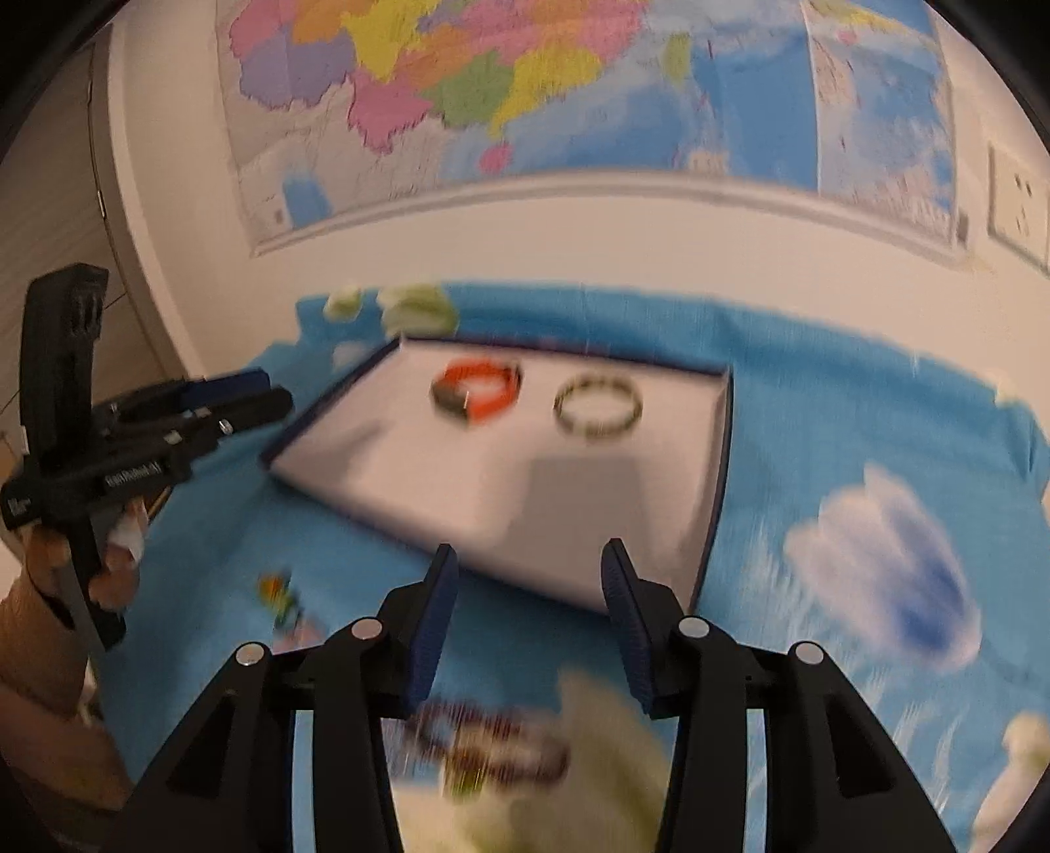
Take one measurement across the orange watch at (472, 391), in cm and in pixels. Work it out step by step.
Actual size ≈ 6.5 cm
Endpoints: (431, 391), (519, 391)
Size in pixels = 519 - 431 = 88 px
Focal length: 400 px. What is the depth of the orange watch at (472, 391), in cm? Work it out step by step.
Depth = focal length × actual size / size in pixels = 400 × 6.5 / 88 = 29.5 cm
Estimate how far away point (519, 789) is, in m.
0.12
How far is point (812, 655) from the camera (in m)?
0.06
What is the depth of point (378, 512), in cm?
24.1
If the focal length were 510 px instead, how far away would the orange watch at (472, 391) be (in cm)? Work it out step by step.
Depth = focal length × actual size / size in pixels = 510 × 6.5 / 88 = 37.7 cm
